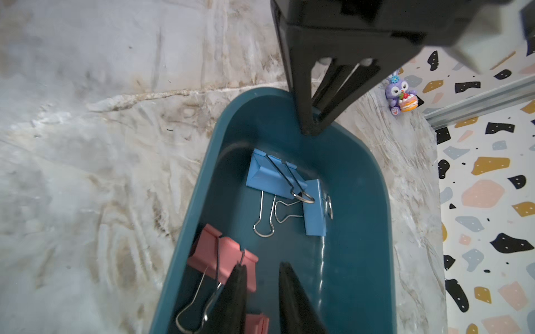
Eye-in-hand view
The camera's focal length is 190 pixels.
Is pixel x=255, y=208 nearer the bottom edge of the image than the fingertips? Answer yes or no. no
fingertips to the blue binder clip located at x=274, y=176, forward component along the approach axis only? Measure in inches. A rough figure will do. about 3 inches
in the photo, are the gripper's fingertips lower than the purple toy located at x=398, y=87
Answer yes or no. yes
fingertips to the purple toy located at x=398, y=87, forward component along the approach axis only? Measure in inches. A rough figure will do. about 12 inches
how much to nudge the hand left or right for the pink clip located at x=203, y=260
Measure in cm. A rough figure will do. left by 4 centimetres
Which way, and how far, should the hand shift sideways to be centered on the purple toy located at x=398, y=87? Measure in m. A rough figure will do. right by 0.25 metres
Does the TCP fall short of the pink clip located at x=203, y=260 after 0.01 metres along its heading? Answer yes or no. yes
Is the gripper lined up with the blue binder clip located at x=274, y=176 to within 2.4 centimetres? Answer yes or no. yes
